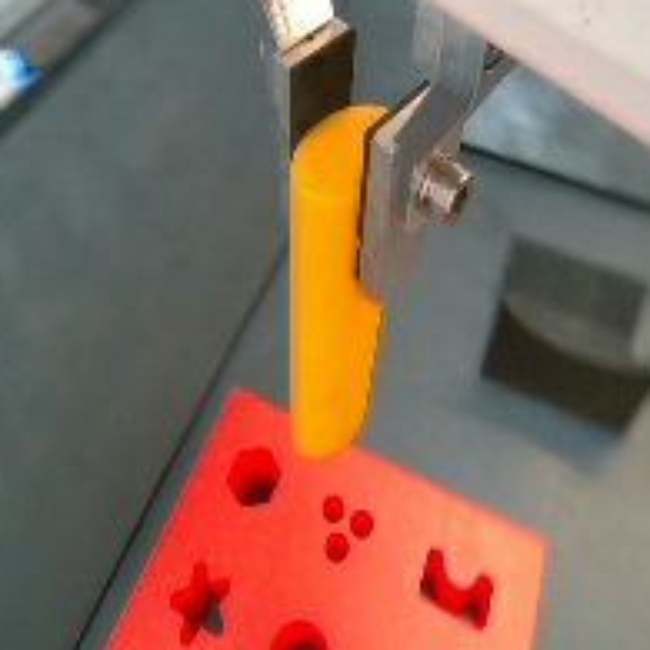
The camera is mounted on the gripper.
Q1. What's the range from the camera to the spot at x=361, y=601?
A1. around 31.6 cm

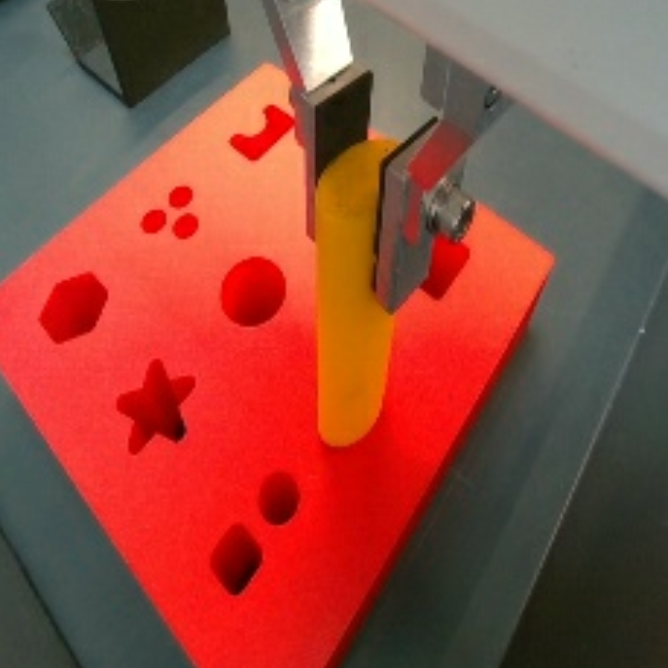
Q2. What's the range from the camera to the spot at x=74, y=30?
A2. around 41.9 cm

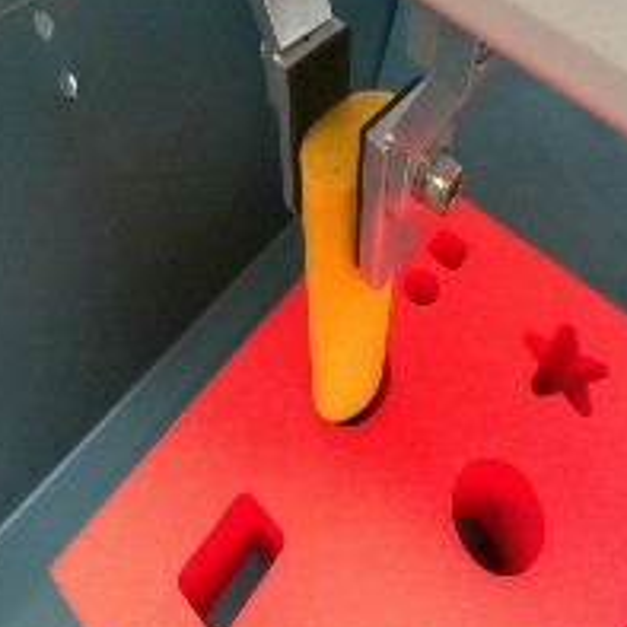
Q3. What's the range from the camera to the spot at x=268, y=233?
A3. around 31.9 cm

